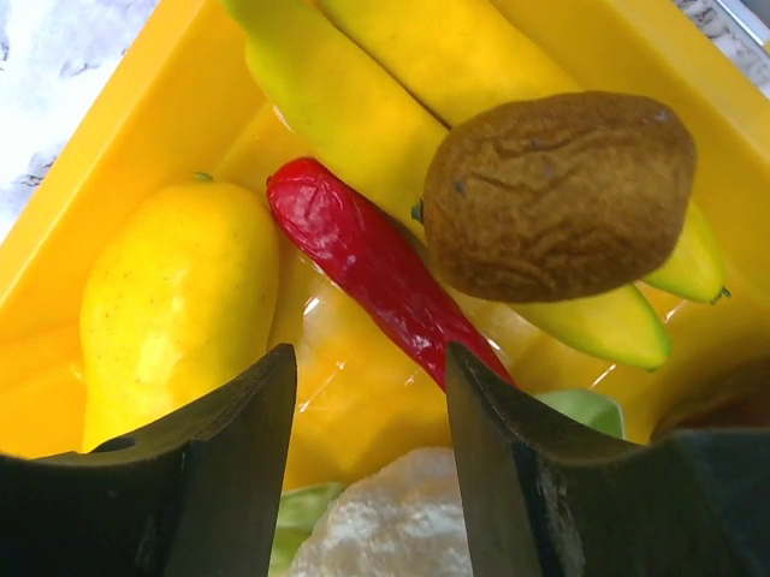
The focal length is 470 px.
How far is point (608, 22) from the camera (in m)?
0.115
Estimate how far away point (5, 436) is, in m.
0.166
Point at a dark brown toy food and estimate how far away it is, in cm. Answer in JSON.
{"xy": [557, 195], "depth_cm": 10.6}
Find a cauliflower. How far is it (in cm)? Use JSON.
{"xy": [397, 523], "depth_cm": 15.6}
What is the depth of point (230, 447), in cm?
8.5
